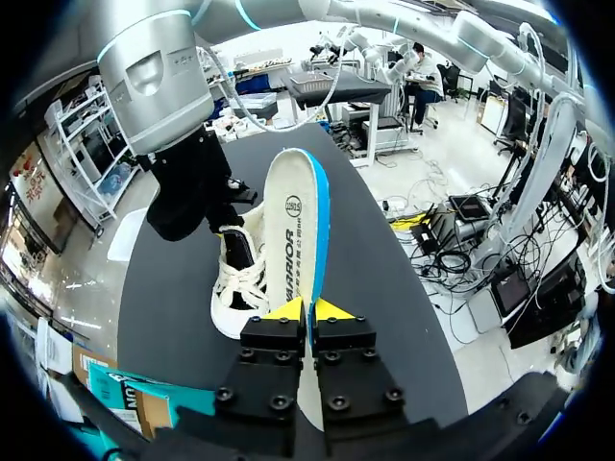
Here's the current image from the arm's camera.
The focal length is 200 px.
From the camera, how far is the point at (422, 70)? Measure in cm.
155
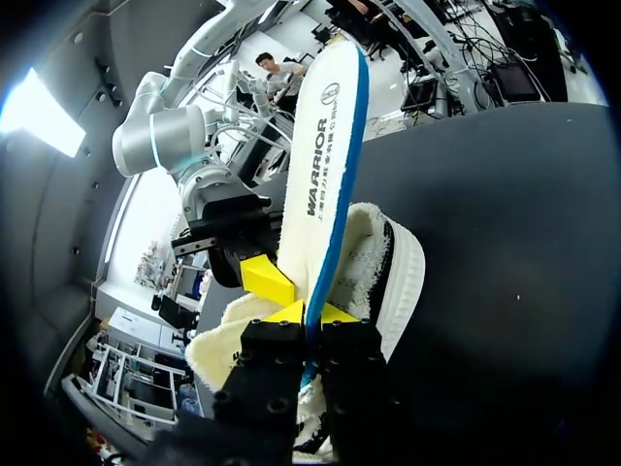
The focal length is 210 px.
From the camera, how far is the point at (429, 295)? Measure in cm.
12
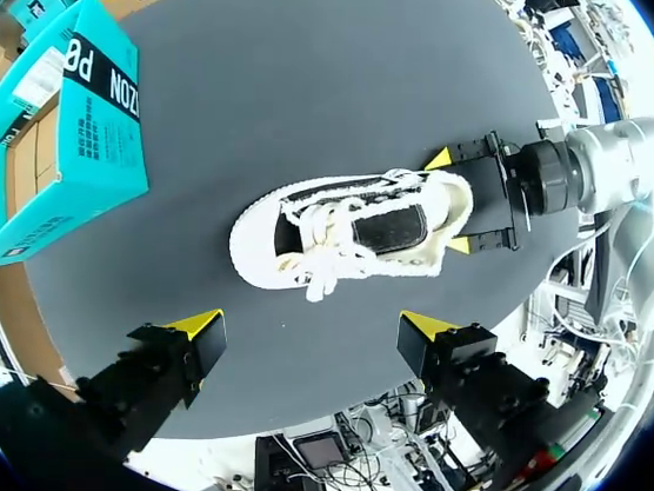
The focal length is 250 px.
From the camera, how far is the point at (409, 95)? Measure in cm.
27
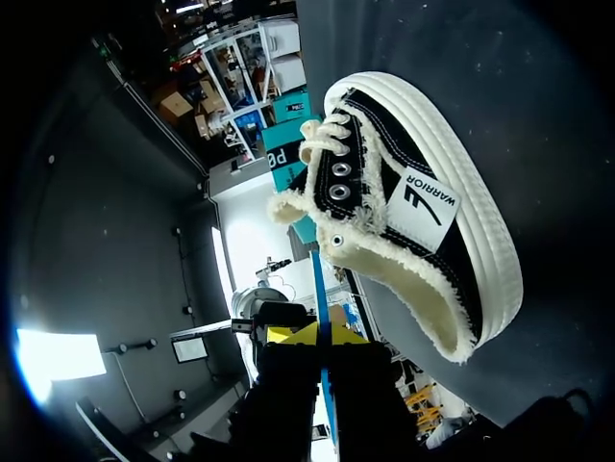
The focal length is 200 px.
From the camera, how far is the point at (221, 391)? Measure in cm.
242
